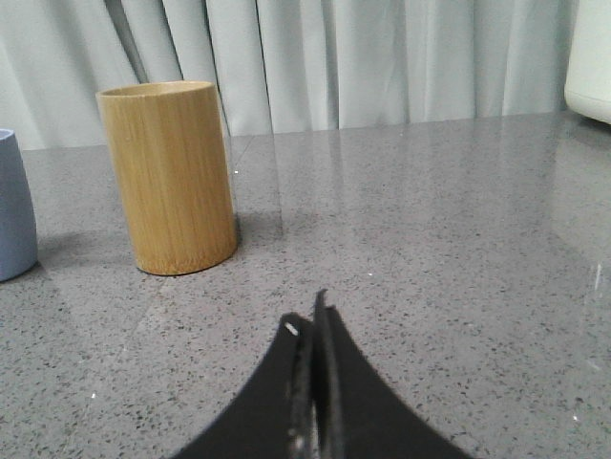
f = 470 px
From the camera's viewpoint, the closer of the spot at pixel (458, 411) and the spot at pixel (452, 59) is the spot at pixel (458, 411).
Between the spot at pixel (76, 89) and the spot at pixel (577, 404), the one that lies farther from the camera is the spot at pixel (76, 89).
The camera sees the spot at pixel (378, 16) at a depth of 687 mm.
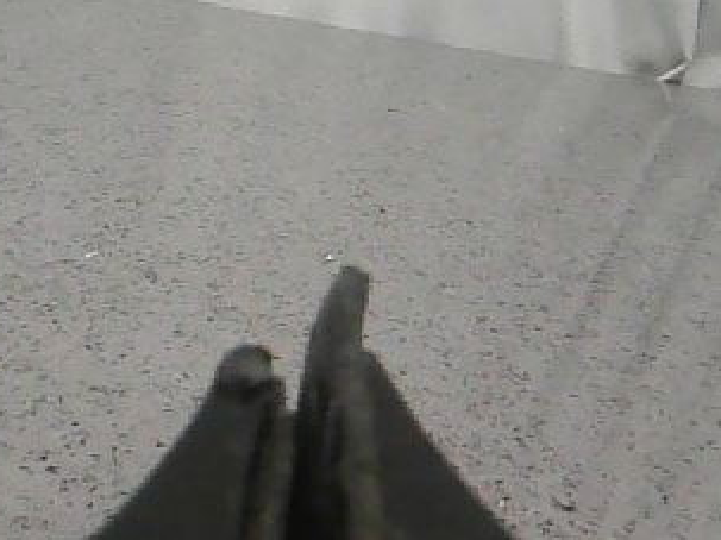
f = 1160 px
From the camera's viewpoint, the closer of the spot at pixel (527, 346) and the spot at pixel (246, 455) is the spot at pixel (246, 455).
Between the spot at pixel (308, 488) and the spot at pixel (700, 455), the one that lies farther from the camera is the spot at pixel (700, 455).
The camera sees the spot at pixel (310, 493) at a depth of 103 mm.
